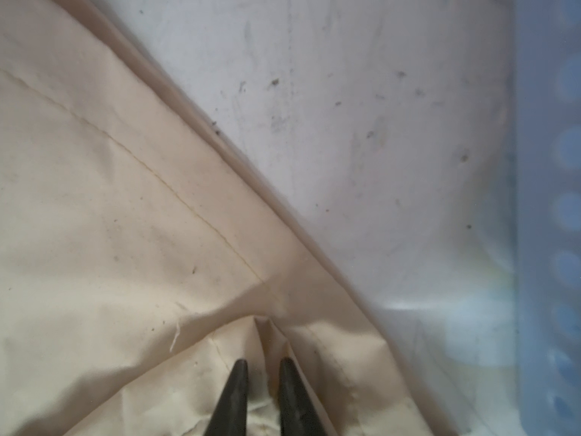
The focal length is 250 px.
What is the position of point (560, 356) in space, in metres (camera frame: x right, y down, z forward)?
(0.079, 0.038, 0.084)

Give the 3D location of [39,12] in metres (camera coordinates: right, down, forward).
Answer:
(-0.082, -0.063, 0.076)

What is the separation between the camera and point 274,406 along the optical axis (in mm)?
100

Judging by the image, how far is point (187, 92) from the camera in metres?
0.090

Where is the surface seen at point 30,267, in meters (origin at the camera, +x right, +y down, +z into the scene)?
(-0.104, 0.018, 0.090)

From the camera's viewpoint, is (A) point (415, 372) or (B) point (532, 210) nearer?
(B) point (532, 210)

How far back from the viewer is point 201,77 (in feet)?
0.294

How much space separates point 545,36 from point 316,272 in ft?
0.287

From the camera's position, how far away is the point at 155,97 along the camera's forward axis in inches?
3.47

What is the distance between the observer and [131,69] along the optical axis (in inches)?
3.44

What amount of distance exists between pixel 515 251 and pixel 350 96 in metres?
0.076

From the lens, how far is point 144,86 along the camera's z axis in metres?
0.087

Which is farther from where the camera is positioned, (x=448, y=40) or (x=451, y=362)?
(x=451, y=362)

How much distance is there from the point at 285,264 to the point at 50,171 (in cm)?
9.3

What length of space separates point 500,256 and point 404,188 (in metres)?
0.041

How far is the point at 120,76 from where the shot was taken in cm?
8.4

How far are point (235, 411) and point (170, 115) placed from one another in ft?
0.299

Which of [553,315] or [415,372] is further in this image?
[415,372]

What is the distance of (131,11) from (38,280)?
102 millimetres

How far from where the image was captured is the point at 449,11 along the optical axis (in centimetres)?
8.4

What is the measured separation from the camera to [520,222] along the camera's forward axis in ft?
0.301
